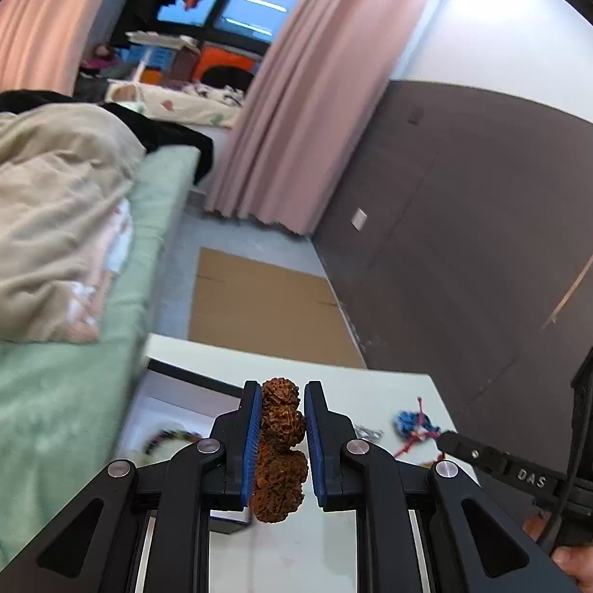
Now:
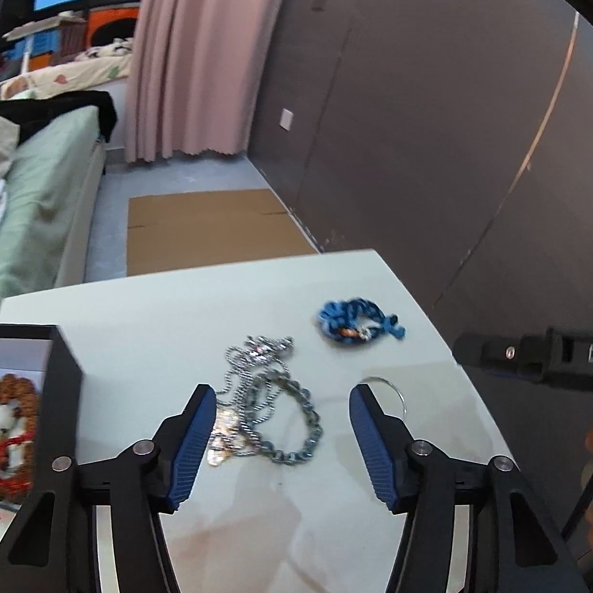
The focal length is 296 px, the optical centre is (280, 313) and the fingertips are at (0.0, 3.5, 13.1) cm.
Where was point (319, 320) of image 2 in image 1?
[395, 422]
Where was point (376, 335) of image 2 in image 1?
[426, 438]
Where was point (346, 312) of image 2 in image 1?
[412, 420]
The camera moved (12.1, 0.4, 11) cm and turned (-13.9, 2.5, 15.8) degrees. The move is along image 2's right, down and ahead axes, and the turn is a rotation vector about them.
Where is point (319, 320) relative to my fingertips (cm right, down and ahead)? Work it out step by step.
Same point in image 1: (395, 422)
Lens distortion: too large to triangulate
Depth by eye ~ 26.3 cm
Right of the camera = (x - centre x) * depth / focal length = (319 - 280) * 26.3 / 296 = 3.5 cm
Down from the camera = (y - centre y) * depth / focal length = (320 - 313) * 26.3 / 296 = 0.6 cm
From the fingertips = (right, down, depth) - fingertips = (3.5, 0.6, 26.3) - (0.0, 3.5, 13.1) = (3.5, -2.9, 13.2) cm
Would the fingertips close on that exact spot? no
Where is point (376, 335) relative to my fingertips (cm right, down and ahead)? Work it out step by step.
Same point in image 1: (426, 438)
Lens distortion: too large to triangulate
Depth by eye ~ 26.5 cm
Right of the camera ~ 8.9 cm
Down from the camera ~ 2.0 cm
From the fingertips = (right, down, depth) - fingertips = (8.9, 2.0, 26.5) - (0.0, 3.5, 13.1) = (8.9, -1.5, 13.4) cm
Would the fingertips close on that exact spot? no
